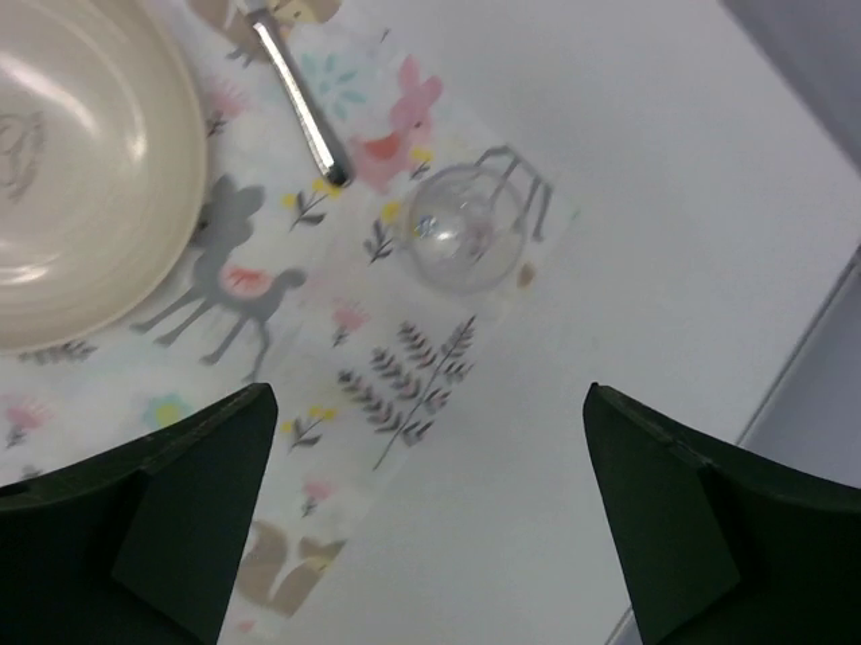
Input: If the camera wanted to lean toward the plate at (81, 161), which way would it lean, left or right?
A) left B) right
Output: A
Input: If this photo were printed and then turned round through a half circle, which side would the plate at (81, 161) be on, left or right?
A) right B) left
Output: A
